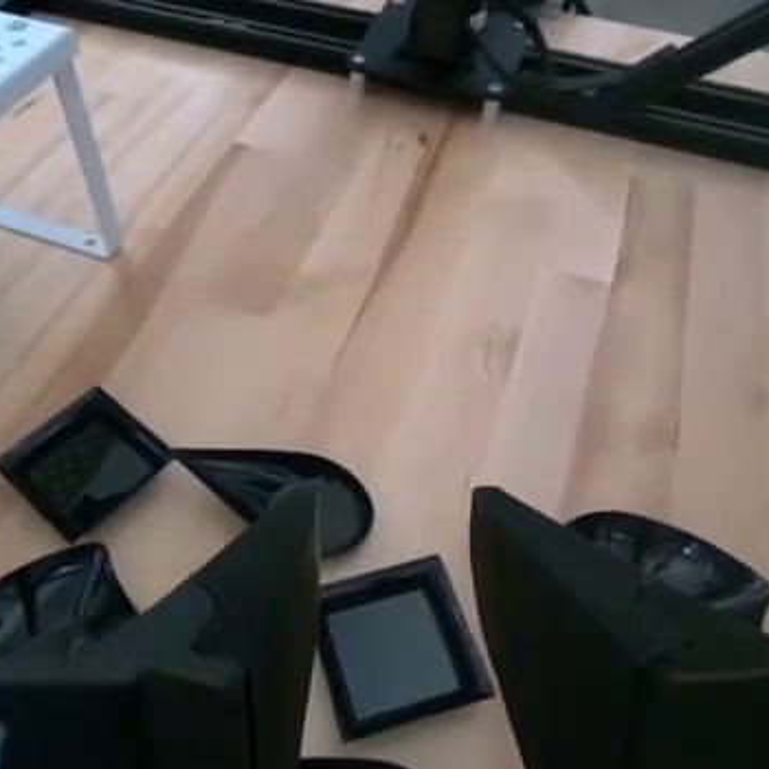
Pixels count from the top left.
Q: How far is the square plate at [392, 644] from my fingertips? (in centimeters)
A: Approximately 20.6 centimeters
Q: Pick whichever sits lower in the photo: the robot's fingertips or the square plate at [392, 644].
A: The square plate at [392, 644]
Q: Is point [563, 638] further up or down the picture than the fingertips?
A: Down
